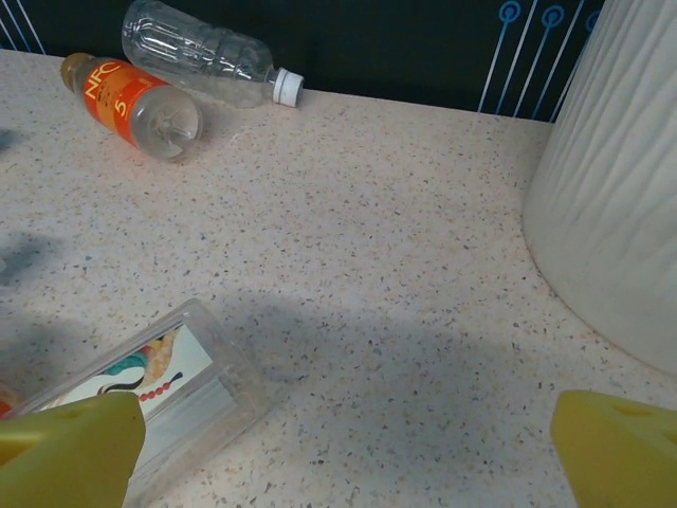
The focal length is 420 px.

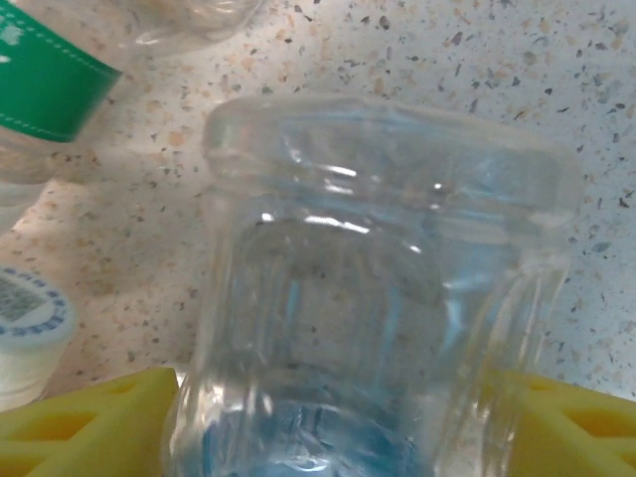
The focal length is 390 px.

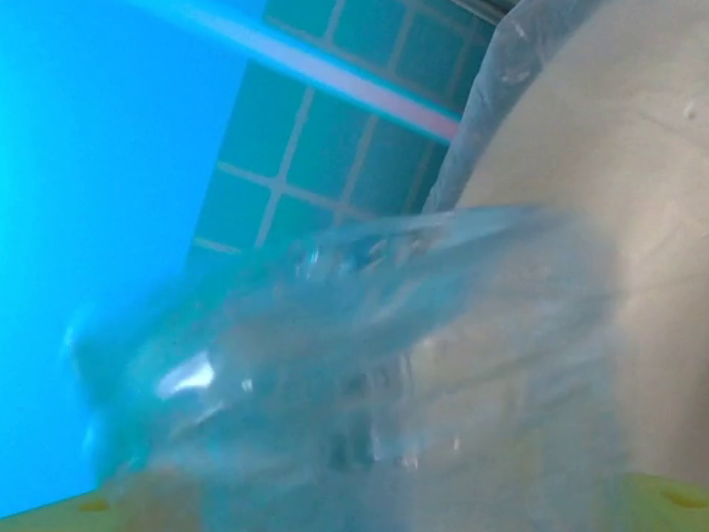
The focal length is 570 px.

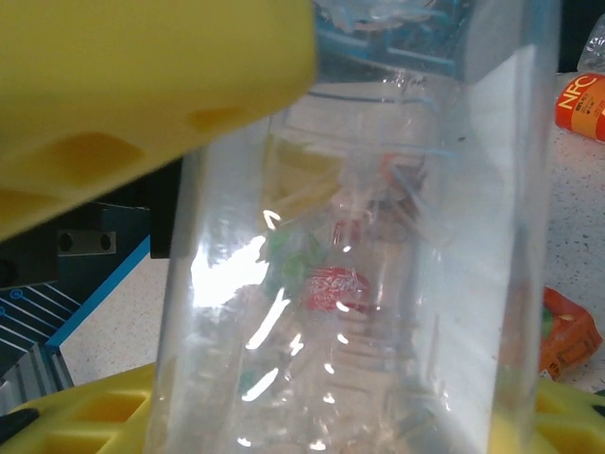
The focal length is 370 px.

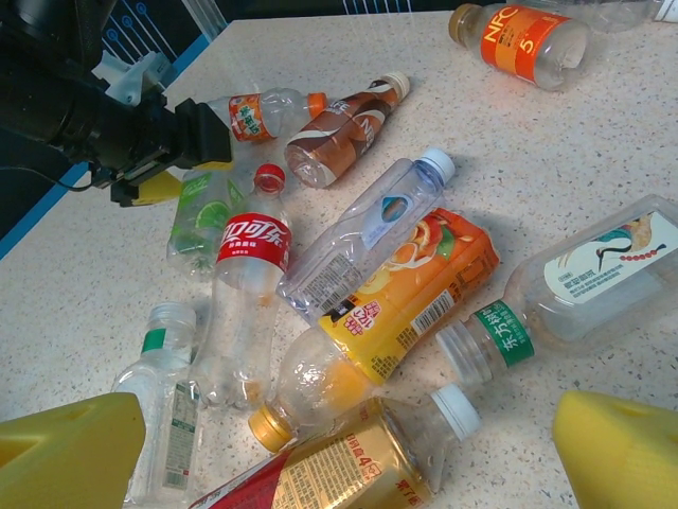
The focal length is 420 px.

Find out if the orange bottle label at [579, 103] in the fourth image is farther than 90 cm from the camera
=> no
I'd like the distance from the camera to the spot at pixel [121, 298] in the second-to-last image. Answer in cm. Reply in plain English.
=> The distance between the lens and the spot at pixel [121, 298] in the second-to-last image is 61.7 cm.
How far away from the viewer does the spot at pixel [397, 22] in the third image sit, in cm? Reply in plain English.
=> The camera sees the spot at pixel [397, 22] in the third image at a depth of 28.6 cm.
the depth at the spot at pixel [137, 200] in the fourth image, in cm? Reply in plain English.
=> The distance from the camera to the spot at pixel [137, 200] in the fourth image is 14.8 cm.
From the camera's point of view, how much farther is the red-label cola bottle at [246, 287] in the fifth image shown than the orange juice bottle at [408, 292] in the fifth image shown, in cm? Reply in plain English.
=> Measured from the camera, the red-label cola bottle at [246, 287] in the fifth image shown sits behind the orange juice bottle at [408, 292] in the fifth image shown by 6.6 cm.
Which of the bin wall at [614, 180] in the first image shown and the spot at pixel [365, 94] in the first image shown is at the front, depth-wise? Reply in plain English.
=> Of the spot at pixel [365, 94] in the first image shown and the bin wall at [614, 180] in the first image shown, the one nearer the lens is the bin wall at [614, 180] in the first image shown.
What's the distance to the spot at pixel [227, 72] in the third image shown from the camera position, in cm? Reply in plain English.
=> The distance from the camera to the spot at pixel [227, 72] in the third image shown is 26.6 cm.
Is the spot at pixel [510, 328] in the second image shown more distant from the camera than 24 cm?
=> no
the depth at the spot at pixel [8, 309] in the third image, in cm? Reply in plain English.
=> Seen from the camera, the spot at pixel [8, 309] in the third image lies at a depth of 25.7 cm.
